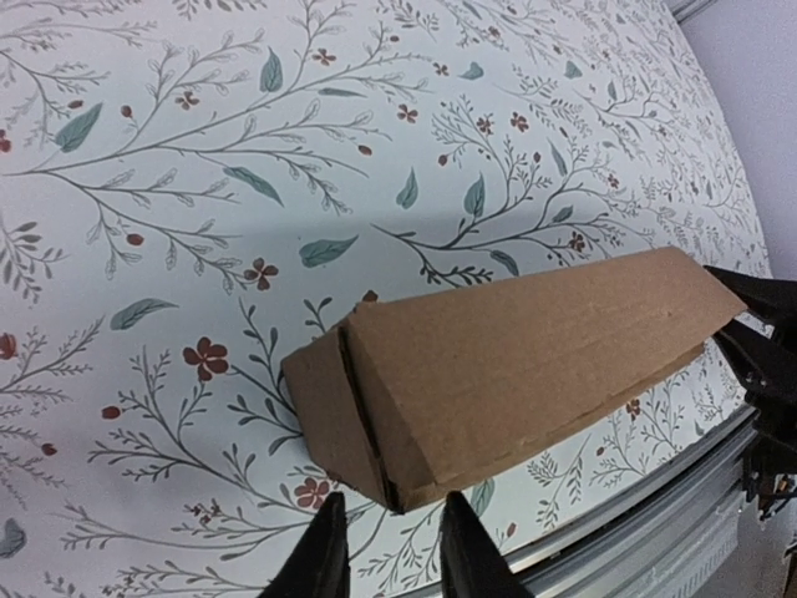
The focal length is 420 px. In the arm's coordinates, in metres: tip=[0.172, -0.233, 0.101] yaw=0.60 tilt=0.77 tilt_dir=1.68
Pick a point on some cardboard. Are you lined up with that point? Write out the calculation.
Cardboard: at (430, 393)
Where the gripper would land if lowered straight down: (364, 492)
Gap right in the image: about 0.005 m
Gap up in the image: about 0.029 m
Image right, in the arm's axes = (cos(yaw), sin(yaw)) = (cos(0.60), sin(0.60)) = (0.825, 0.565)
Image up, in the arm's axes = (-sin(yaw), cos(yaw)) = (-0.565, 0.825)
Move = gap right * image right + gap up * image up = 0.005 * (0.825, 0.565) + 0.029 * (-0.565, 0.825) = (-0.012, 0.027) m
New position = tip + move = (0.172, -0.233) + (-0.012, 0.027) = (0.160, -0.206) m
Distance to move = sqrt((-0.012)^2 + 0.027^2) = 0.030 m
Lined up (within 0.02 m)? 0.030 >= 0.02, so no
